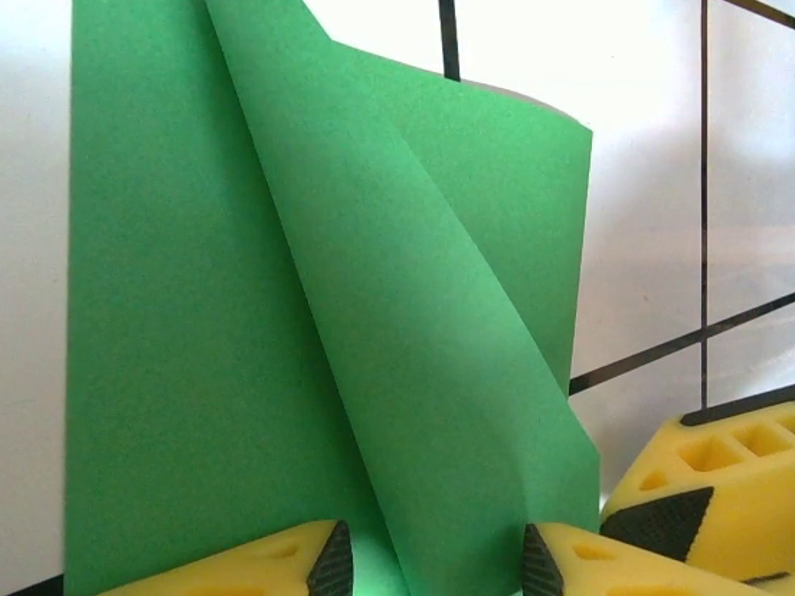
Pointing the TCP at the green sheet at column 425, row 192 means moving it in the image up.
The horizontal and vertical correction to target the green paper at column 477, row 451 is 0.2 inches to the right and 0.7 inches up.
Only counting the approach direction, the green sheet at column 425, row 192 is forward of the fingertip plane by 0.7 inches.
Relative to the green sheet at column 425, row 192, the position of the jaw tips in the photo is lower.
